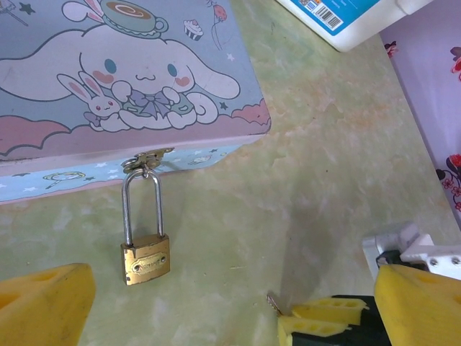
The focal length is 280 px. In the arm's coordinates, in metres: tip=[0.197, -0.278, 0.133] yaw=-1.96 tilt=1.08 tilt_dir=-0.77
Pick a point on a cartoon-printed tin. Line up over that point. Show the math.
Cartoon-printed tin: at (108, 81)
Spot straight below the gripper: (135, 279)
Offset right in the image: about -0.048 m
Offset up in the image: about 0.085 m
Image right, in the arm's axes = (cos(yaw), sin(yaw)) = (cos(-1.96), sin(-1.96)) = (-0.379, -0.925)
Image up, in the arm's axes = (-sin(yaw), cos(yaw)) = (0.925, -0.379)
Move = offset right * image right + offset up * image up = -0.048 * (-0.379, -0.925) + 0.085 * (0.925, -0.379) = (0.097, 0.012) m
Goal = tip + move = (0.197, -0.278) + (0.097, 0.012) = (0.294, -0.266) m
Distance to move = sqrt(0.097^2 + 0.012^2) = 0.098 m
Lined up before the move (within 0.02 m)? 0.098 >= 0.02, so no
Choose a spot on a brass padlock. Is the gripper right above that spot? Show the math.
Brass padlock: at (146, 254)
Spot straight below the gripper: (135, 279)
Offset right in the image: about 0.002 m
Offset up in the image: about 0.015 m
Image right, in the arm's axes = (cos(yaw), sin(yaw)) = (cos(-1.96), sin(-1.96)) = (-0.379, -0.925)
Image up, in the arm's axes = (-sin(yaw), cos(yaw)) = (0.925, -0.379)
Move = offset right * image right + offset up * image up = 0.002 * (-0.379, -0.925) + 0.015 * (0.925, -0.379) = (0.013, -0.008) m
Goal = tip + move = (0.197, -0.278) + (0.013, -0.008) = (0.210, -0.286) m
Distance to move = sqrt(0.013^2 + (-0.008)^2) = 0.015 m
Lined up (within 0.02 m)? 0.015 < 0.02, so yes
